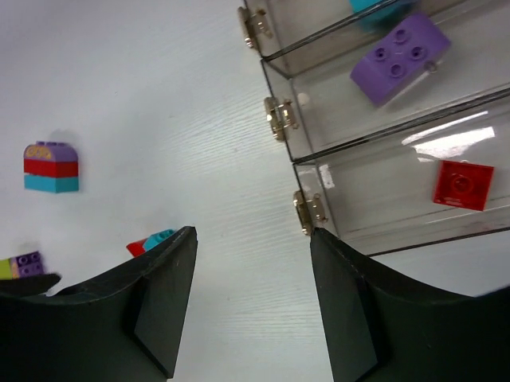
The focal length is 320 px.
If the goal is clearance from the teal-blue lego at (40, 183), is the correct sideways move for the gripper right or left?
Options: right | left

right

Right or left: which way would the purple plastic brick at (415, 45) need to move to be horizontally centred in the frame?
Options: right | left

left

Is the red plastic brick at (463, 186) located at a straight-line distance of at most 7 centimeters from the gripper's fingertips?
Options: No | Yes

No

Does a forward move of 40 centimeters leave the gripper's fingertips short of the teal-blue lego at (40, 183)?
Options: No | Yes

No

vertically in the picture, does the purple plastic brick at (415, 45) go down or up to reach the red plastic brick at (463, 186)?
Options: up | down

down

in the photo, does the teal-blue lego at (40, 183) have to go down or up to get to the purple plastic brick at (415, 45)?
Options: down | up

up

